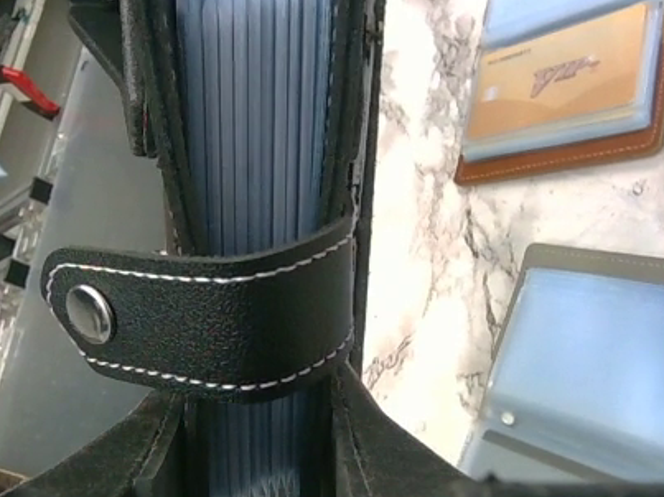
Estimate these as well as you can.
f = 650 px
**Whats the length of the pale credit card near (577, 74)
Answer in a sentence.**
I'd put the pale credit card near (577, 74) at 8.6 cm.

**Give me the range from the camera to the card holder near (635, 362). Tell me briefly.**
24.5 cm or so.

**Along the viewing direction, how far away is the pale credit card near (577, 74)? Tell me briefly.**
Looks like 30.7 cm.

